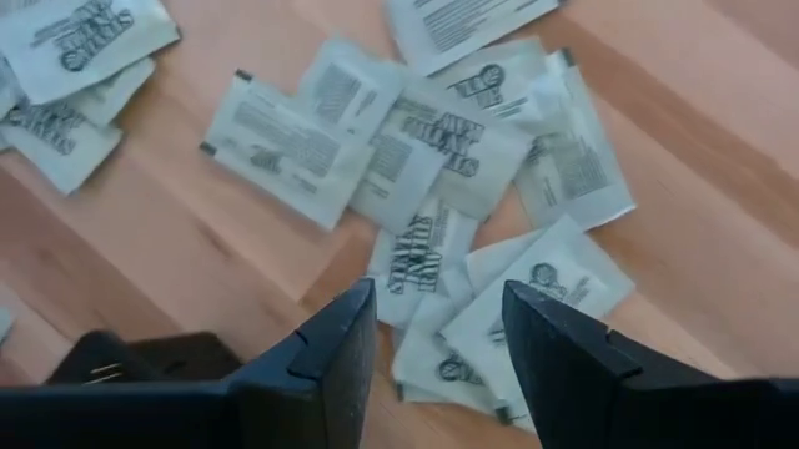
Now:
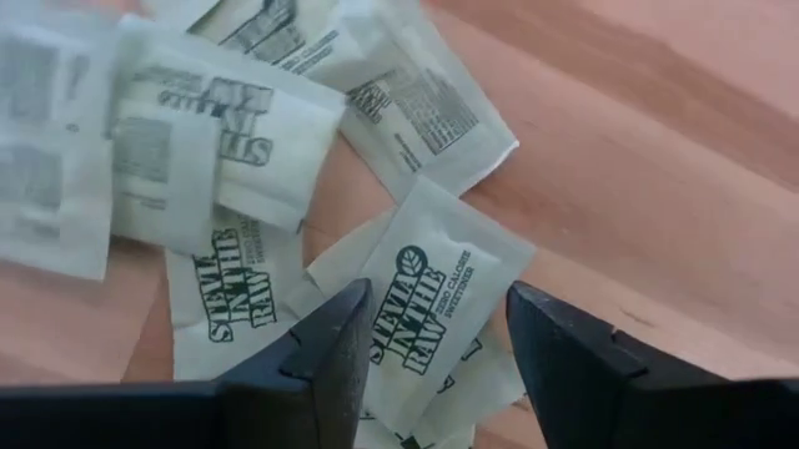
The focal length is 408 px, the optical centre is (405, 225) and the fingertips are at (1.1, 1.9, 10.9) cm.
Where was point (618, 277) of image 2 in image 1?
[686, 324]
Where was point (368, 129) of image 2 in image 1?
[526, 168]
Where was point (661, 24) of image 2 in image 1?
[774, 145]
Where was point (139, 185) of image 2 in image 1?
[375, 177]
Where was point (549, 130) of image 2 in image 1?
[660, 202]
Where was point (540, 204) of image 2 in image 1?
[637, 253]
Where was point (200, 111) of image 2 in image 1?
[432, 134]
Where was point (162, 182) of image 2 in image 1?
[393, 179]
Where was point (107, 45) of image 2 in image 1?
[391, 88]
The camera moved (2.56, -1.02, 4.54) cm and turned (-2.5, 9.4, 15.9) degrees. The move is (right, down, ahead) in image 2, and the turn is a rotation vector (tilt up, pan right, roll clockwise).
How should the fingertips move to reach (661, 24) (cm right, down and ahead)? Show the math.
Same point in image 1: (774, 145)
Lens distortion: small
Without the rotation = (774, 145) rotated by (2.5, -9.4, -15.9) degrees = (639, 57)
Shift in y = 57 − 24 = 33 px
Pixels from centre = 57 − 225 = -168 px
Depth = (focal length × move down − pixels from centre × move ahead) ÷ shift = (408 × (-1.02) − (-168) × 4.54) ÷ 33 = (-416.16 − (-762.72)) ÷ 33 = 346.56 ÷ 33 = 10.5 cm
Right of the camera ≈ 6.7 cm
Down from the camera ≈ -5.3 cm
Offset = (right, down, depth) − fingertips = (6.7, -5.3, 10.5) − (1.1, 1.9, 10.9) = (5.6, -7.2, -0.4) cm
Between the fingers? no
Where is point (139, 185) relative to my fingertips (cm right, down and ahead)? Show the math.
Same point in image 1: (375, 177)
Lens distortion: small
Without the rotation = (375, 177) rotated by (2.5, -9.4, -15.9) degrees = (292, 177)
Shift in x = 292 − 139 = 153 px
Pixels from centre = 292 − 405 = -113 px
Depth = (focal length × move right − pixels from centre × move ahead) ÷ shift = (408 × 2.56 − (-113) × 4.54) ÷ 153 = (1044.48 − (-513.02)) ÷ 153 = 1557.5 ÷ 153 = 10.2 cm
Right of the camera = (x − centre x) × depth ÷ focal length = (139 − 405) × 10.2 ÷ 408 = -6.6 cm
Down from the camera = (y − centre y) × depth ÷ focal length = (185 − 225) × 10.2 ÷ 408 = -1.0 cm
Offset = (right, down, depth) − fingertips = (-6.6, -1.0, 10.2) − (1.1, 1.9, 10.9) = (-7.7, -2.9, -0.7) cm
Between the fingers? no
